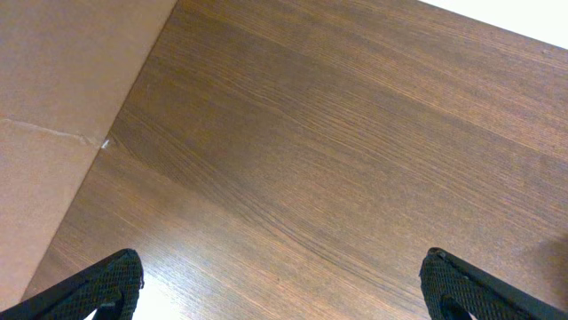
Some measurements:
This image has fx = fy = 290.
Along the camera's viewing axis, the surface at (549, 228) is 14.8 inches out.
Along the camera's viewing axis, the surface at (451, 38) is 16.9 inches out.
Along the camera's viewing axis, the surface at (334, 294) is 16.2 inches out.
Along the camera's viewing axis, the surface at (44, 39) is 14.7 inches out.
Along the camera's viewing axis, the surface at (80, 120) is 18.3 inches out.
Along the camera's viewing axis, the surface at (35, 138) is 16.7 inches out.
